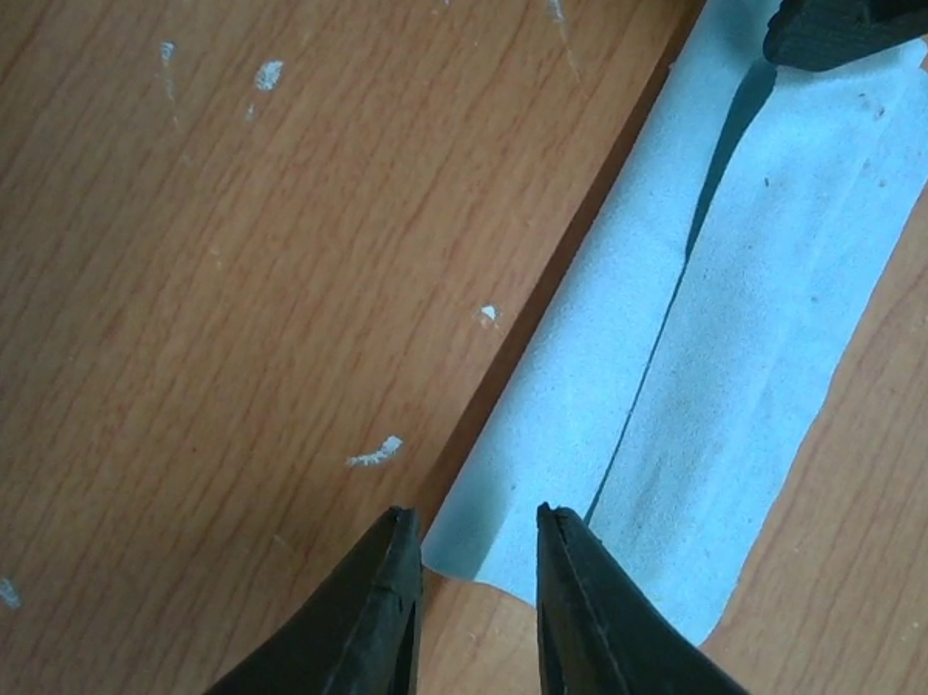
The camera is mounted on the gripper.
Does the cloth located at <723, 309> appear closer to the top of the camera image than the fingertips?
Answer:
Yes.
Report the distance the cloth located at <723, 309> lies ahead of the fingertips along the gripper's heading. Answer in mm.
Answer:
Around 40 mm to go.
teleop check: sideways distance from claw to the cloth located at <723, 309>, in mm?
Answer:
From here, 49 mm right.
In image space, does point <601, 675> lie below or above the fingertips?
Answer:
In the 2D image, point <601, 675> is below the fingertips.
